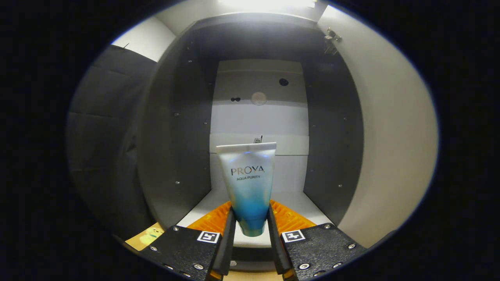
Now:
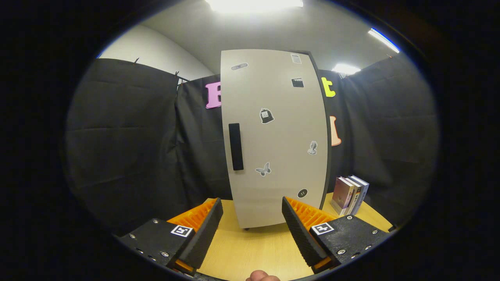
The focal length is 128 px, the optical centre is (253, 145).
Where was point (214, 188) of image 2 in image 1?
hidden
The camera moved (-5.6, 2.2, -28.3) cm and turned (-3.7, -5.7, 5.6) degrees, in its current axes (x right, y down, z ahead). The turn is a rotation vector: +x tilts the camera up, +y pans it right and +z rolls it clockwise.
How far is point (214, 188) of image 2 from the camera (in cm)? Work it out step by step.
In image 1: hidden, so can't triangulate
Depth ≈ 100.2 cm
